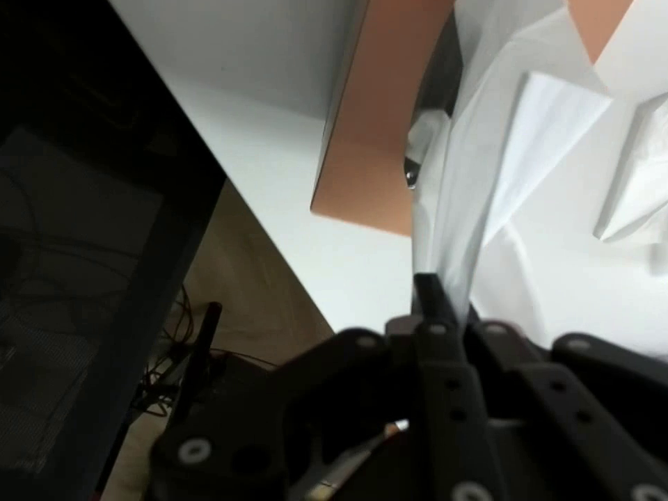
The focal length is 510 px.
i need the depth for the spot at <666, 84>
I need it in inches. 14.6
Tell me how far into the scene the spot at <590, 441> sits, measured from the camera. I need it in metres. 0.081
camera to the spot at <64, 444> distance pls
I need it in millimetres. 426
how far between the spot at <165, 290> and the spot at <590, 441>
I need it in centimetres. 48.0
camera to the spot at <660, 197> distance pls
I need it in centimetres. 43.1
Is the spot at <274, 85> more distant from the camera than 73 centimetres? No
